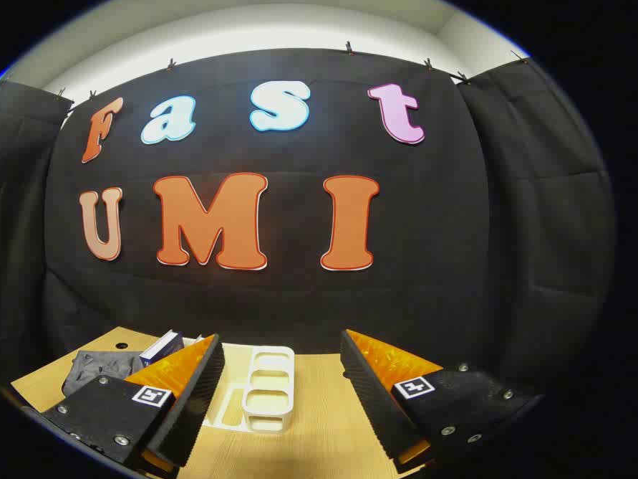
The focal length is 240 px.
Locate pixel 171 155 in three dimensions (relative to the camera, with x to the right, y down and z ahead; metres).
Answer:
(-0.418, -0.288, 0.527)

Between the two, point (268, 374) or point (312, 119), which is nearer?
point (268, 374)

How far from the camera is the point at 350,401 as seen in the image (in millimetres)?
458

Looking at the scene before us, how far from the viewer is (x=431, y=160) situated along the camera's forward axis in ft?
2.064

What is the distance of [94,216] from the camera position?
1.675 ft

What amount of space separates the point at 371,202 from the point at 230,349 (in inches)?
22.74

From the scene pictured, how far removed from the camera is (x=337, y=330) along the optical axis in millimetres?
696

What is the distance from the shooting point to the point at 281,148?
0.564m

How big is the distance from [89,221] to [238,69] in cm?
81.0

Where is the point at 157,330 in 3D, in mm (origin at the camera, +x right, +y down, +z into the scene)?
(-577, 396, 630)

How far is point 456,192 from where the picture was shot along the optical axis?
2.152ft

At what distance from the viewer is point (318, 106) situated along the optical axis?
1.838 ft

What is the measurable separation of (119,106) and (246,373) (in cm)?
113.1

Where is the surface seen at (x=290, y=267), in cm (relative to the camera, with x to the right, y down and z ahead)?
(-7.8, 8.7, 63.0)

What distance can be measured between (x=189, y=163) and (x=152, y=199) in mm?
171

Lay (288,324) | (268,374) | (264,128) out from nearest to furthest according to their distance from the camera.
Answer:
(268,374), (264,128), (288,324)

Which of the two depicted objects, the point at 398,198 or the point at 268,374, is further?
the point at 398,198

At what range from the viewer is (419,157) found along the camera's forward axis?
2.041ft

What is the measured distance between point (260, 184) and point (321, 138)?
0.730ft

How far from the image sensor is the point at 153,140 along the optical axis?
1.679 ft

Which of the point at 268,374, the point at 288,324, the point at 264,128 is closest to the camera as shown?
the point at 268,374

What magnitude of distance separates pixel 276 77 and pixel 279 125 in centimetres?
20.7

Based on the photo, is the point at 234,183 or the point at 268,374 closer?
the point at 268,374
